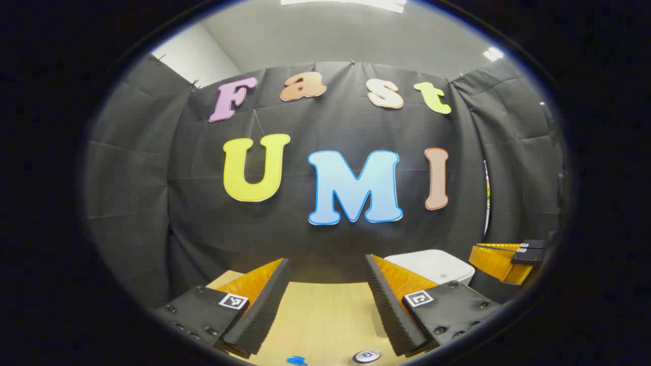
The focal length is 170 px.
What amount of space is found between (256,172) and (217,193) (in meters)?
0.236

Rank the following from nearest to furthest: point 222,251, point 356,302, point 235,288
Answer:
point 235,288, point 356,302, point 222,251

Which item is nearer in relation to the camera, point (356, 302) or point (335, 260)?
point (356, 302)

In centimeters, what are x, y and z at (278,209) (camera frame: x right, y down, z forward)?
(-19.9, 10.2, 66.7)

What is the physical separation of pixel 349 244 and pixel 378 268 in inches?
23.34

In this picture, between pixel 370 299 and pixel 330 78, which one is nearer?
pixel 370 299

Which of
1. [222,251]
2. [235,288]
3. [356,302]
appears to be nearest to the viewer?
[235,288]

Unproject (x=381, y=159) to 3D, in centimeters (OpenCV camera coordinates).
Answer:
(24.6, -14.6, 67.5)

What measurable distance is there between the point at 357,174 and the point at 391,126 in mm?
327

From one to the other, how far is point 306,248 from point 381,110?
0.831m

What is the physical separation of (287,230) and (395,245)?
1.647ft

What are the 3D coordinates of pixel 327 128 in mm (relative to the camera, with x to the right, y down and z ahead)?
(7, -310, 692)

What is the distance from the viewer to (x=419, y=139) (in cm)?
68.5

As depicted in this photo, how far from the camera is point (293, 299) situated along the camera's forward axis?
0.526m

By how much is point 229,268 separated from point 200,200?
434mm

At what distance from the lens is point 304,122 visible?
2.273 ft

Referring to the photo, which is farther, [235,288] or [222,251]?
[222,251]

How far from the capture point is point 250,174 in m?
0.672

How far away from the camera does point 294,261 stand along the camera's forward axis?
0.662 metres

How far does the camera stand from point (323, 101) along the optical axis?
0.700 meters

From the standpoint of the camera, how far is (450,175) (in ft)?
2.232

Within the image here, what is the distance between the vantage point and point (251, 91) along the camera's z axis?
71.7 cm

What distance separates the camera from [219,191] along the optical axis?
662mm
